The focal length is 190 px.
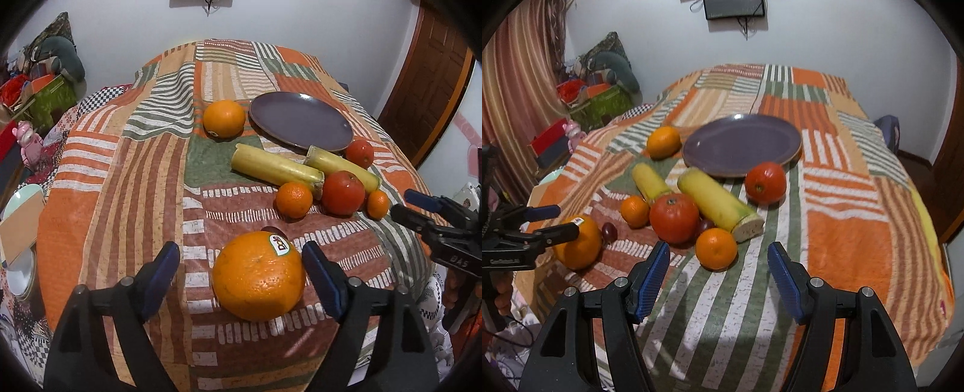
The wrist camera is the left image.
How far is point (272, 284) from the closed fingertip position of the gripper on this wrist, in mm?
45

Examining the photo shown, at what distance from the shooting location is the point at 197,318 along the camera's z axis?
11.5 cm

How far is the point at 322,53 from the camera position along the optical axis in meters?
1.11

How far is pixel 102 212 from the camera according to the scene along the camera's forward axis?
17.4 centimetres

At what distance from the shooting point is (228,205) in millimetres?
188

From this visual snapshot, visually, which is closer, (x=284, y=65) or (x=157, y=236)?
(x=157, y=236)

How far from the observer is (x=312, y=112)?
0.33 m

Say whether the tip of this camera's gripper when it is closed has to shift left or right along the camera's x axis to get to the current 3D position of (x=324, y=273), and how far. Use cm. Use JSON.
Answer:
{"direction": "right", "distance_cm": 4.1}

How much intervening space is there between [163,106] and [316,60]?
74.3 cm

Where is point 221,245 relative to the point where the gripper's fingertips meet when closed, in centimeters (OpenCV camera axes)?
(-1.7, 0.9, 2.5)

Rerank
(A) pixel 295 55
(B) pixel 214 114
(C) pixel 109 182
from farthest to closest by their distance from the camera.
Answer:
(A) pixel 295 55
(B) pixel 214 114
(C) pixel 109 182

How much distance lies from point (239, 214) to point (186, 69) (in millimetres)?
388

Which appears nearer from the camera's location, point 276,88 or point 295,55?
point 276,88

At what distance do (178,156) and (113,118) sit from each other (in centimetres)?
15.3

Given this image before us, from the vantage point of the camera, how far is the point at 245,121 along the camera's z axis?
267 mm

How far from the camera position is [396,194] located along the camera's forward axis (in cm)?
20.5

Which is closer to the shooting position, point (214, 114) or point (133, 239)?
point (133, 239)

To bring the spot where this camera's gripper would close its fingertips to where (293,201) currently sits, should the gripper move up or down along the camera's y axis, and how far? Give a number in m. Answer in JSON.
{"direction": "up", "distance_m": 0.029}

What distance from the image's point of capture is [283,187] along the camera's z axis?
0.18m

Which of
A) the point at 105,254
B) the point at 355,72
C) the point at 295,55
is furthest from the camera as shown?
the point at 355,72

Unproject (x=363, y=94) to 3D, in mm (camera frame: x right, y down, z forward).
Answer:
(1356, -1109, 1502)

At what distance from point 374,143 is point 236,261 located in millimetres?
380

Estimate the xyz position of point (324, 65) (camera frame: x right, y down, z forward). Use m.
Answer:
(0.729, -1.137, 1.208)

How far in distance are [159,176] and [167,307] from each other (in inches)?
5.26

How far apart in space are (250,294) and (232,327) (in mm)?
50

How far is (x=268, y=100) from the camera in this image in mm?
324

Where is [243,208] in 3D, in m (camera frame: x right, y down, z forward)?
(0.003, 0.013, 0.187)
